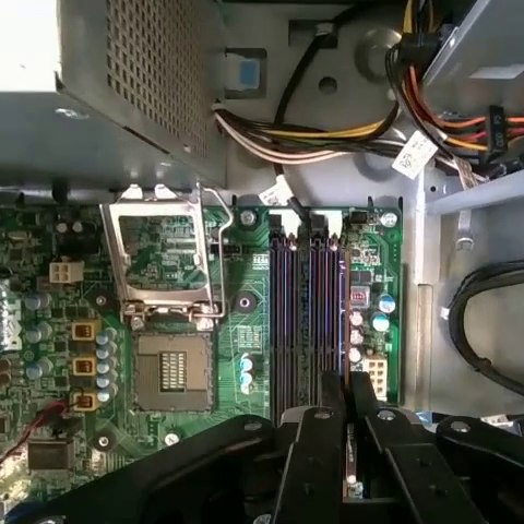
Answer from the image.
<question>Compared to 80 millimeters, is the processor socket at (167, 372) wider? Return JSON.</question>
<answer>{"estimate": false}</answer>
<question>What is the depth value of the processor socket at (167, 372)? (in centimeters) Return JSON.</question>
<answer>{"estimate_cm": 22.5}</answer>
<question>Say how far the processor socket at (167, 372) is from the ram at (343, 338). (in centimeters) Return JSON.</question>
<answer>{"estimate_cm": 9.3}</answer>
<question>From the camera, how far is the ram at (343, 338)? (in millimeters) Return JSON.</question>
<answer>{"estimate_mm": 219}</answer>
